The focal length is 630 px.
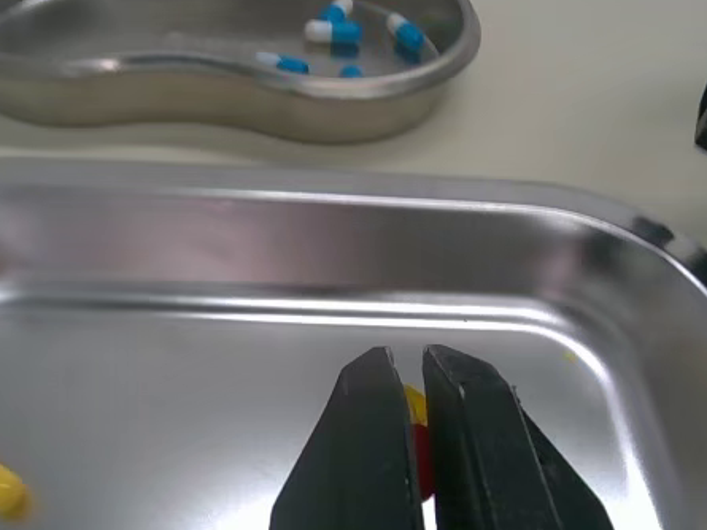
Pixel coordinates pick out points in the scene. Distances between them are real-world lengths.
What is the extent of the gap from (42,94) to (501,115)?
0.485 ft

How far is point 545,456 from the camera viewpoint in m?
0.069

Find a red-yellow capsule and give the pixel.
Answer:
[417,410]

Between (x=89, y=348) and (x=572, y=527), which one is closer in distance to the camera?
(x=572, y=527)

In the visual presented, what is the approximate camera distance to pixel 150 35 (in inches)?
9.39

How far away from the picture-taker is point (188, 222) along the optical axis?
0.150m

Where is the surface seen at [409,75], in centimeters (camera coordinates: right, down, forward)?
(1.6, -5.4, 18.3)

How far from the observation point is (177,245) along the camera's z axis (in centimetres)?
15.3

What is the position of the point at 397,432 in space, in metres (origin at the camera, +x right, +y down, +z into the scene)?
(0.005, 0.019, 0.068)

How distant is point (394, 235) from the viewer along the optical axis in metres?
0.152

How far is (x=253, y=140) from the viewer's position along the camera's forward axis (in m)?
0.198

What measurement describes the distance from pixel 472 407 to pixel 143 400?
0.090 metres

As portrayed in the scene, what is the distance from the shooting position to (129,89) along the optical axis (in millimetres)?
180

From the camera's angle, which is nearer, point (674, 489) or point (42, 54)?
point (674, 489)

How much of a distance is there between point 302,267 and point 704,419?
9.6cm

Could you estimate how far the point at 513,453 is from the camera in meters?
0.068

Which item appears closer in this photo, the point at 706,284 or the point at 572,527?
the point at 572,527

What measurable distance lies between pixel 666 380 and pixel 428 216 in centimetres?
6.5
